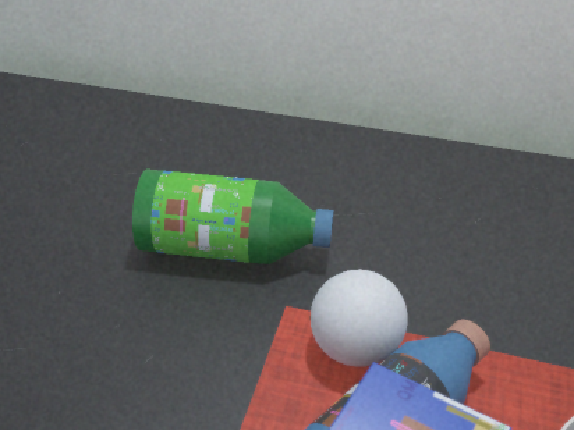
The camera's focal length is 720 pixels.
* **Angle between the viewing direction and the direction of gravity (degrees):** 50 deg
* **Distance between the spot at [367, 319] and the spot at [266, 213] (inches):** 5 inches
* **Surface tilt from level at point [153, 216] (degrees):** 56 deg
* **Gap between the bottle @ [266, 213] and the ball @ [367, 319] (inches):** 2 inches
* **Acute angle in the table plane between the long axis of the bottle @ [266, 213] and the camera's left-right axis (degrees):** 7 deg
